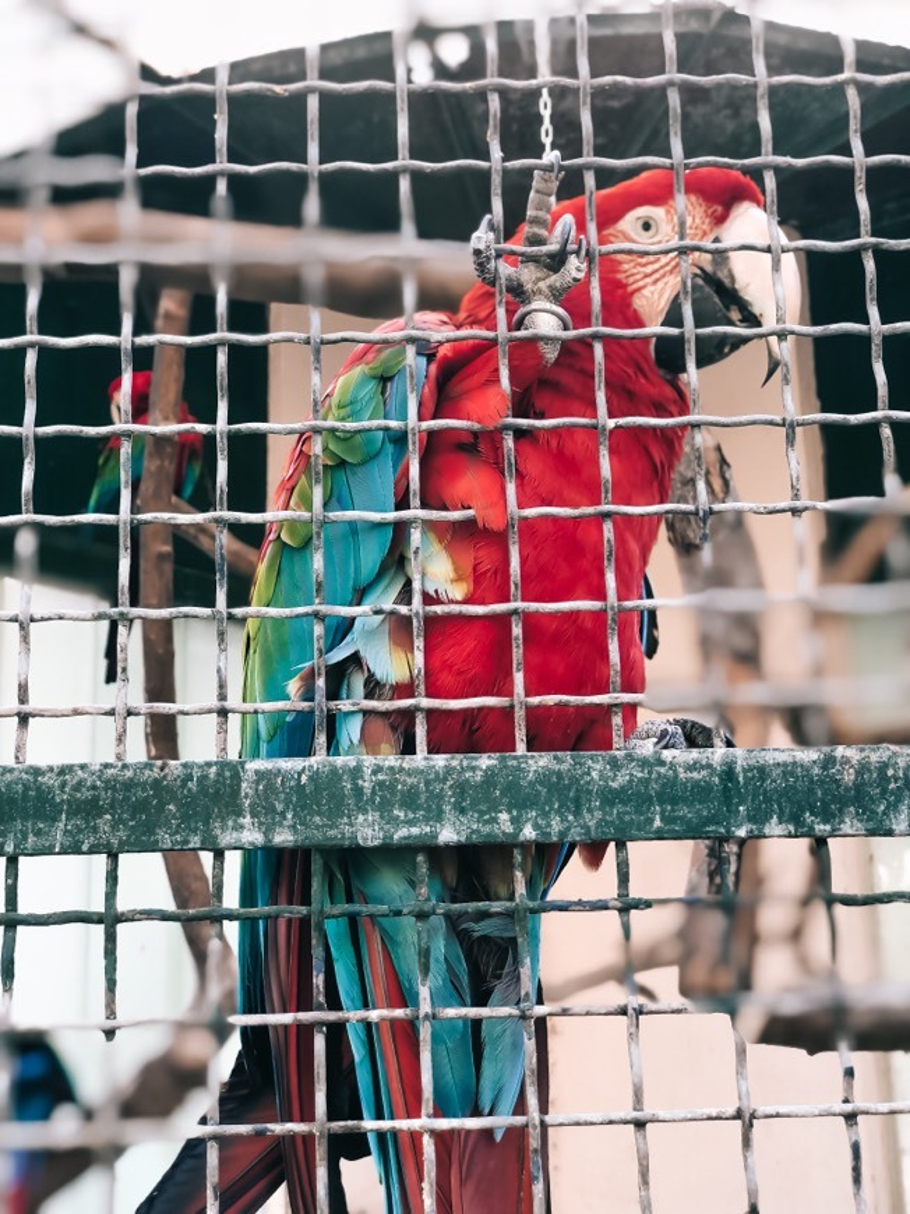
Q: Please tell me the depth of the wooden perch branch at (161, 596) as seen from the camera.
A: Roughly 1921 millimeters.
